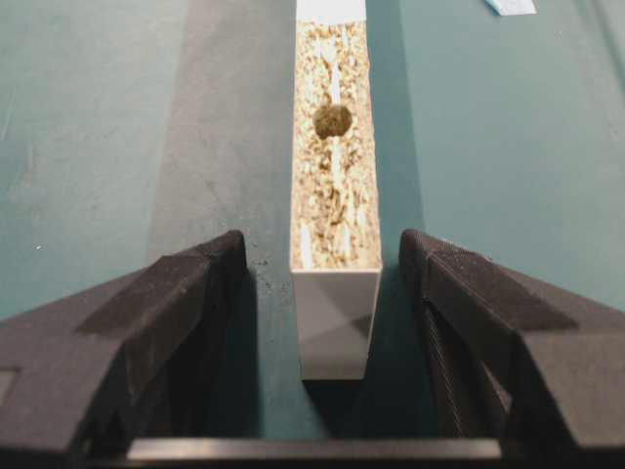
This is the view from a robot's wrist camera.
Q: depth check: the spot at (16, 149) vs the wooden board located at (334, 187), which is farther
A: The spot at (16, 149)
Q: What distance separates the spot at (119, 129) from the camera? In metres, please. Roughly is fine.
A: Around 0.21 metres
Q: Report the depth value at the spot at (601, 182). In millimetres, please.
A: Around 197 millimetres
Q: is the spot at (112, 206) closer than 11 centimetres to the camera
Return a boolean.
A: False
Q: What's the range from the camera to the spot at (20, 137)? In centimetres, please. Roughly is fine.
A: Around 21 centimetres
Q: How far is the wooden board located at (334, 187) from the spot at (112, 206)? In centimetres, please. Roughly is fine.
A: Around 10 centimetres
